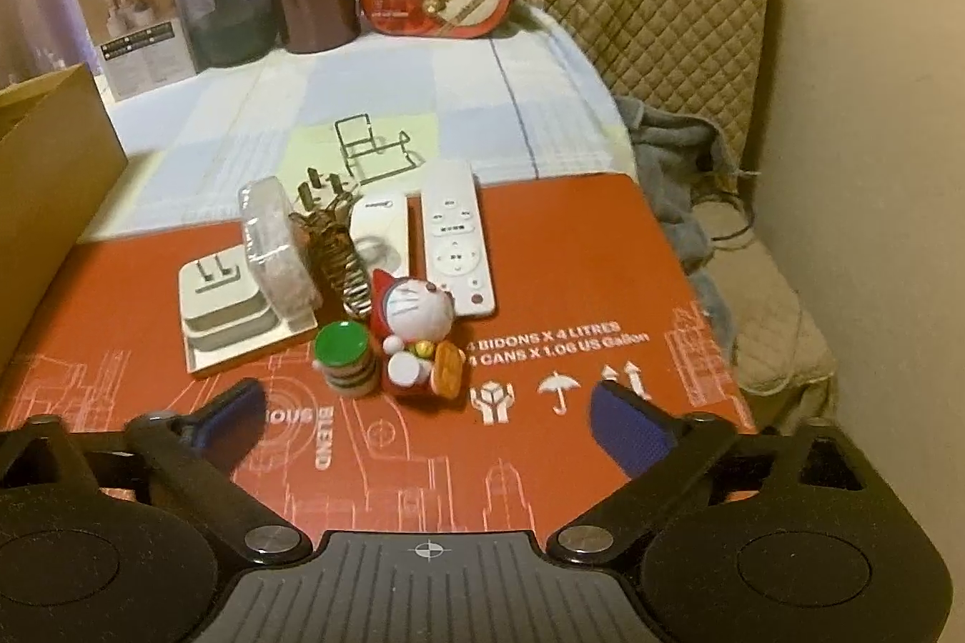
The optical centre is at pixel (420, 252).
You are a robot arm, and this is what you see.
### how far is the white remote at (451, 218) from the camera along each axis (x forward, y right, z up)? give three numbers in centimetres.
(36.9, 1.6, 2.7)

